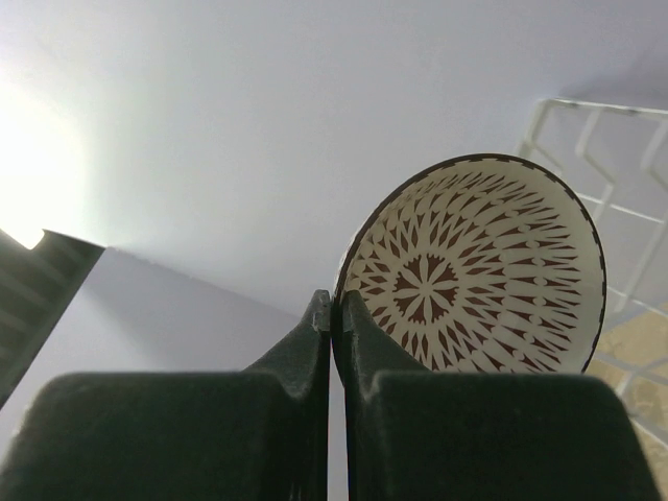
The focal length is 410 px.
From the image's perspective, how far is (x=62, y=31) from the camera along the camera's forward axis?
1.257 ft

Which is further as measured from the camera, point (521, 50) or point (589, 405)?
point (521, 50)

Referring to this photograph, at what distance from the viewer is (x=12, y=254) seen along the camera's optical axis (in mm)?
1952

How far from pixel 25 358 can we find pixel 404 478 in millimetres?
2814

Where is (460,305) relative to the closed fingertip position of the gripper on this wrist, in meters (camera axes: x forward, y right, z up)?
(0.031, 0.054, -0.006)

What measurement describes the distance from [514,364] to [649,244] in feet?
0.884

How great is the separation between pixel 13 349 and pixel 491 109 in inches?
103.49

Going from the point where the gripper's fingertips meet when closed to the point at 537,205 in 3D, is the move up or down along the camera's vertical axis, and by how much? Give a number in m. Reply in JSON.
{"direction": "up", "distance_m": 0.036}

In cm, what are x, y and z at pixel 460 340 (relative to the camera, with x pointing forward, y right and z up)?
(18.0, 5.3, -3.7)

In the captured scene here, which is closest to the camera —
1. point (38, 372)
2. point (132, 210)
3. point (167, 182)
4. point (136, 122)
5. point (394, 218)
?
point (394, 218)

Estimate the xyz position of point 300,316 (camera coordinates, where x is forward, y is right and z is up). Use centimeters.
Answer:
(88.6, -8.8, -13.1)

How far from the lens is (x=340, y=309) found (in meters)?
0.125

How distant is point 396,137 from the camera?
14.35 inches

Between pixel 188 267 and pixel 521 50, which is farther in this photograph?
pixel 188 267

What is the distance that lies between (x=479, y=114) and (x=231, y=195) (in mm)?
344

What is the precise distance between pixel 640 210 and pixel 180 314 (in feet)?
2.721

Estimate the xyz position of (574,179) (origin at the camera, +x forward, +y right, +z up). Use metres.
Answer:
(0.326, 0.188, 0.062)

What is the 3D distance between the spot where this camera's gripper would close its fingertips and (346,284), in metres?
0.006

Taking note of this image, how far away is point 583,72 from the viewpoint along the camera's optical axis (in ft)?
0.845

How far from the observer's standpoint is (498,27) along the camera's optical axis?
254 mm

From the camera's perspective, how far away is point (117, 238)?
0.854m

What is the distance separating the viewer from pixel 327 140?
0.399 meters

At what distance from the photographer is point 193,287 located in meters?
0.910

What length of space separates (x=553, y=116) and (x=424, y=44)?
4.06 inches

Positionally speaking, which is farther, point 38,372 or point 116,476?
point 38,372

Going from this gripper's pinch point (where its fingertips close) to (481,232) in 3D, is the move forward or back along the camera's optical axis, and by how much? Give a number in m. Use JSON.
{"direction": "forward", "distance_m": 0.023}

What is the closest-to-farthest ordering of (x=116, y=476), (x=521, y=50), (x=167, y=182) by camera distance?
(x=116, y=476) → (x=521, y=50) → (x=167, y=182)
